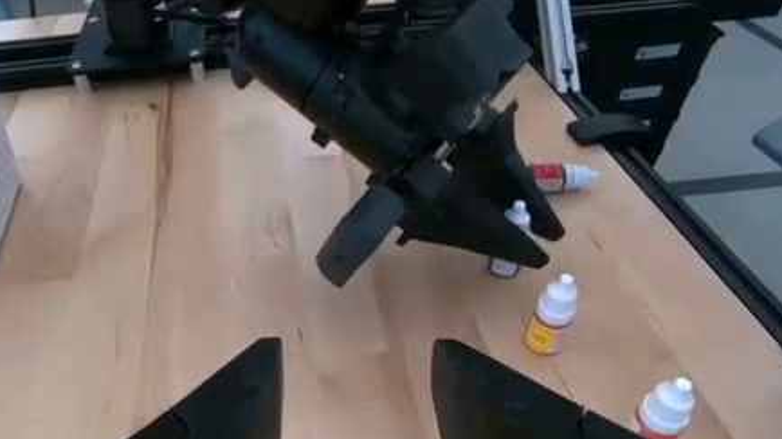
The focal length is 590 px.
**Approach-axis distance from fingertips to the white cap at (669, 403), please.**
4.3 inches

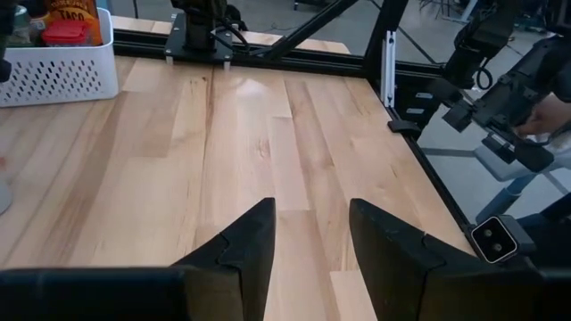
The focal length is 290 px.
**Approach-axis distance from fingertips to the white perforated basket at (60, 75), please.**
12.0 inches

